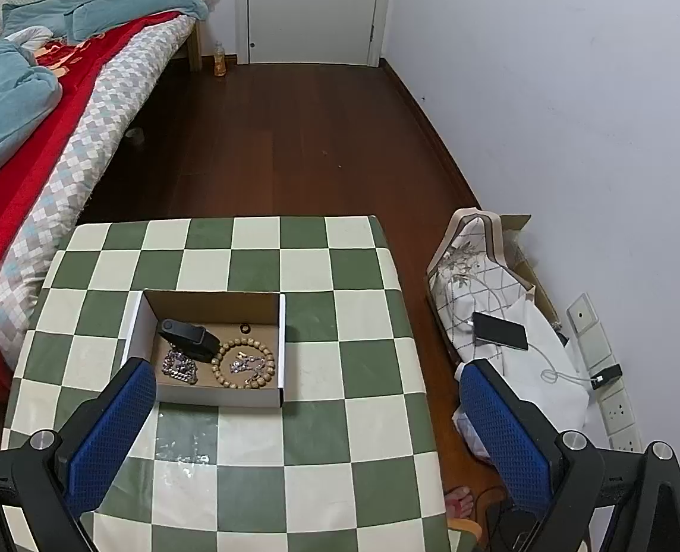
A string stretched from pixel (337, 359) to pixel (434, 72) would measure 151.2 centimeters.
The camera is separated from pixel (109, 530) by 27.5 centimeters.
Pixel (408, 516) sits 34.3 centimeters from the camera.
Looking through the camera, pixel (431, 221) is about 129.3 centimeters away.
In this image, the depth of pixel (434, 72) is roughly 146.4 centimeters.
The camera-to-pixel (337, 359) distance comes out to 45.6 centimeters.
